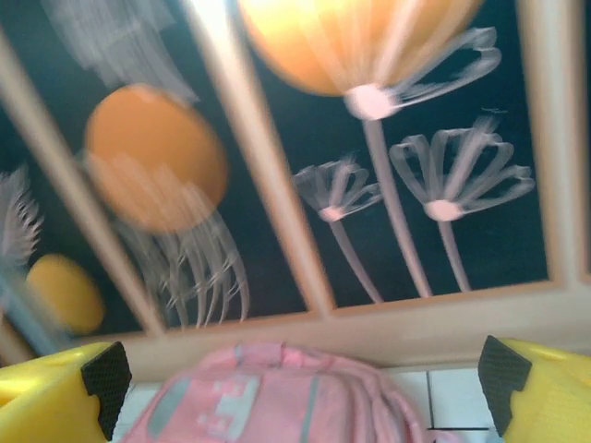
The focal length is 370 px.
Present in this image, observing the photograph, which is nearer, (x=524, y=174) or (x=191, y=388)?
(x=524, y=174)

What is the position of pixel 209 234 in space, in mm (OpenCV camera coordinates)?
(-139, 15, 592)

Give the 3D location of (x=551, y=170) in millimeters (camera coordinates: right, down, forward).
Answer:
(307, -66, 433)

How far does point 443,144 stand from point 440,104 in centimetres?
4.8

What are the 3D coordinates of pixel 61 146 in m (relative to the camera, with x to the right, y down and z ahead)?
(-0.376, -0.127, 0.582)

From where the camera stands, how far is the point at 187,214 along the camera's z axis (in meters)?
0.584

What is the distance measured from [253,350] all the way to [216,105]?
1.383 ft

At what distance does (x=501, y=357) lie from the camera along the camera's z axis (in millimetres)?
83

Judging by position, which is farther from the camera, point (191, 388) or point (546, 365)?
point (191, 388)

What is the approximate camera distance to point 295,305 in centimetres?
61.4

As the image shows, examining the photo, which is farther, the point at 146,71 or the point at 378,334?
the point at 378,334

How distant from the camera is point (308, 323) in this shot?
62.2 cm

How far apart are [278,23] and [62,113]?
36.5 centimetres

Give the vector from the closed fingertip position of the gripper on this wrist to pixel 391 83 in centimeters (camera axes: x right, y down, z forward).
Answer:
(11.3, -20.3, 33.9)

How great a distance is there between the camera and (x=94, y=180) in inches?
23.50

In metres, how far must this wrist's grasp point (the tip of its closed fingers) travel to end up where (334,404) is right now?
0.451

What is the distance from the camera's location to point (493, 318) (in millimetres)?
530

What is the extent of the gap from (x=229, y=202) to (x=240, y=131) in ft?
0.367

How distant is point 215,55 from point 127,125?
0.178 metres

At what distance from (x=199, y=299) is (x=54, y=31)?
46.0 centimetres

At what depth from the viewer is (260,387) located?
0.569 meters

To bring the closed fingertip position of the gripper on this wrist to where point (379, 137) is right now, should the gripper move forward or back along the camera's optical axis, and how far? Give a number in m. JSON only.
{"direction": "forward", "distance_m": 0.370}

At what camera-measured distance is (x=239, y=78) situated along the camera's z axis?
0.471 metres

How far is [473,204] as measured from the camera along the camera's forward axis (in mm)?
473

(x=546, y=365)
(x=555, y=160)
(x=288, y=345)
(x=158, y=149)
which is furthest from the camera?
(x=288, y=345)

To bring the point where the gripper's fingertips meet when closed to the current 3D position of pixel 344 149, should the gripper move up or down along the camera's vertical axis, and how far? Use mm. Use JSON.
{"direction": "up", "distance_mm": 135}

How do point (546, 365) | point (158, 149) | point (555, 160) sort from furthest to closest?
1. point (158, 149)
2. point (555, 160)
3. point (546, 365)
